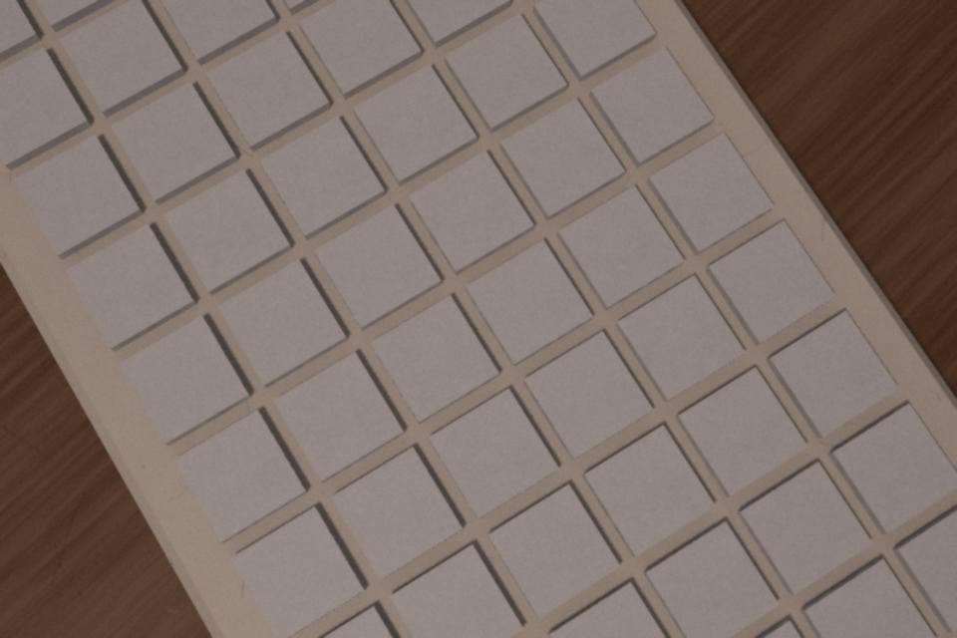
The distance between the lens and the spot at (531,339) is 23 centimetres.
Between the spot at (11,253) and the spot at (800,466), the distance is 14 centimetres.
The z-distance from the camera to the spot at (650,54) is 24 centimetres.
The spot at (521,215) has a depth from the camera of 23 centimetres.
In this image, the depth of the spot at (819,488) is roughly 22 centimetres.
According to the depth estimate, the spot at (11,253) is 23 centimetres from the camera.
